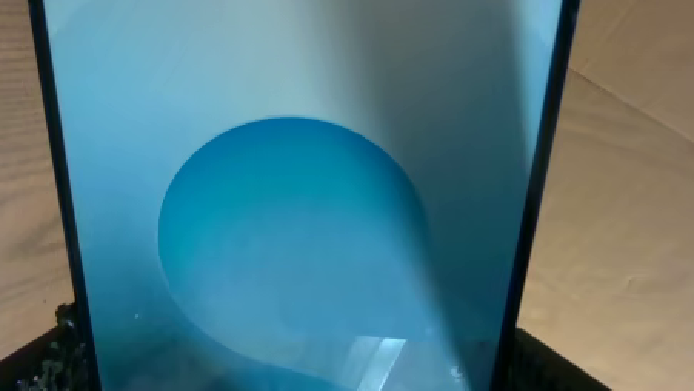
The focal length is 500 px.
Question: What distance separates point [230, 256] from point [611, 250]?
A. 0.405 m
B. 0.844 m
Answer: B

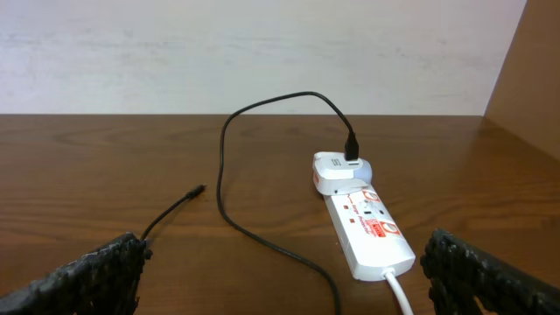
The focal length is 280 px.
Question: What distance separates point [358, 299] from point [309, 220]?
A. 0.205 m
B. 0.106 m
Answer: B

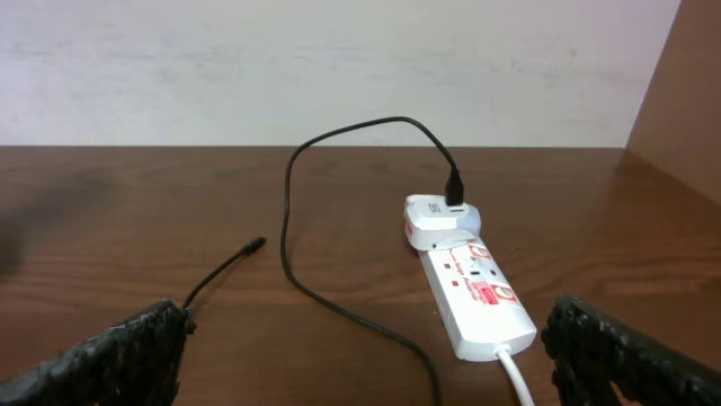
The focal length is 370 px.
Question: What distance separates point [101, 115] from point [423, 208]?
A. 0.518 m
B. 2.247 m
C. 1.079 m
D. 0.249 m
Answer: A

